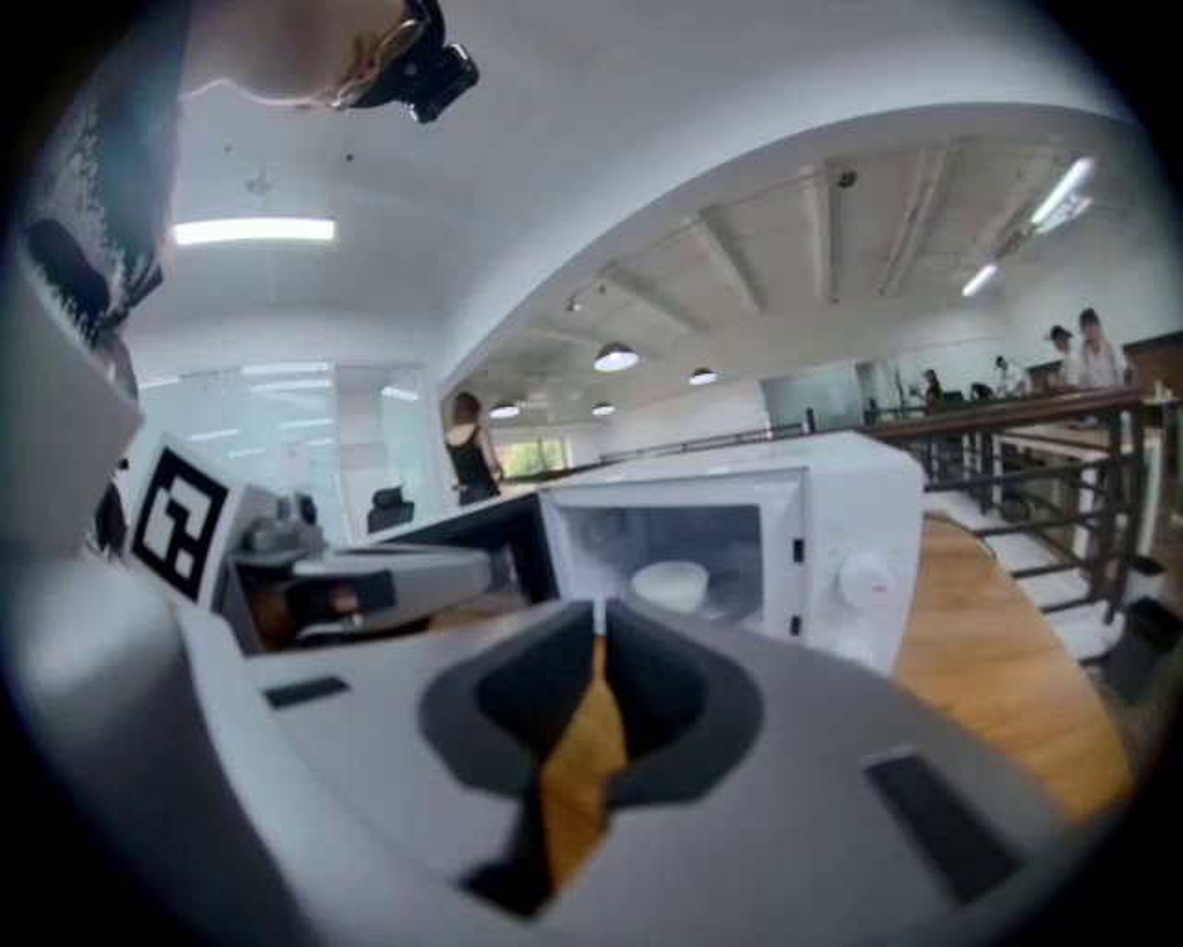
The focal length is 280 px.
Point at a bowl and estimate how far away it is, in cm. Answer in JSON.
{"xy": [668, 585], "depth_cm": 33.7}
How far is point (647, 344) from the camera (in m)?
5.283
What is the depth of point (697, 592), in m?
0.326
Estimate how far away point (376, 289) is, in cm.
217.1
